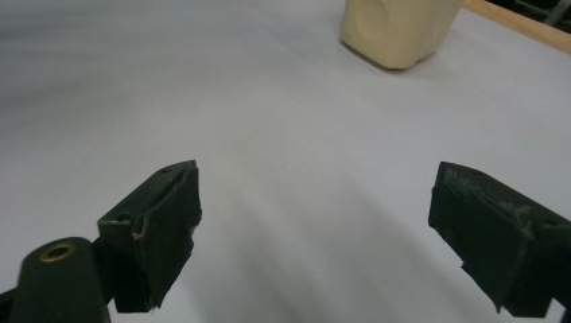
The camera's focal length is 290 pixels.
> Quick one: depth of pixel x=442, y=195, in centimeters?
It's 8.7 cm away.
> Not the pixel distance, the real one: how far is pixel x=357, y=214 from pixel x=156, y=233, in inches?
5.4 in or so.
